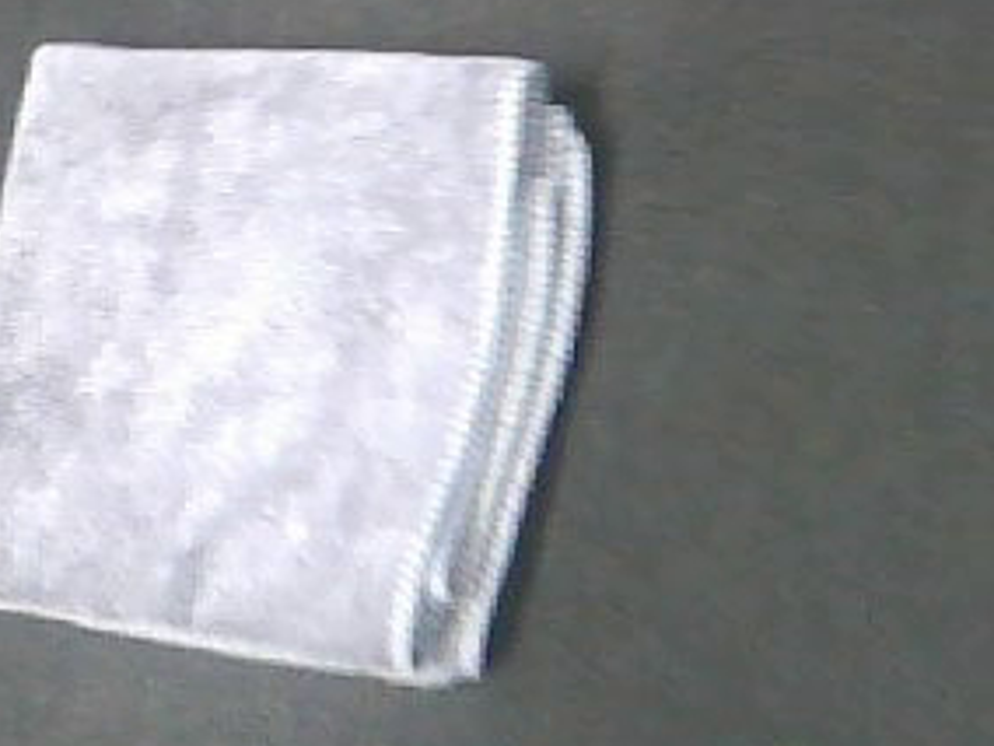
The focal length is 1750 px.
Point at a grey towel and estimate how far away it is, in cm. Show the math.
Location: (246, 415)
Opposite edges: (197, 647), (316, 53)
Size in the image = √((316 - 197)² + (647 - 53)²) = 606 px
Physical size ≈ 16.0 cm
Distance from the camera = focal length × physical size / size in the image = 1750 × 16.0 / 606 = 46.2 cm
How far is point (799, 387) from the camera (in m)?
0.435
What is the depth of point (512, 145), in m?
0.448
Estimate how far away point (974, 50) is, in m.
0.442
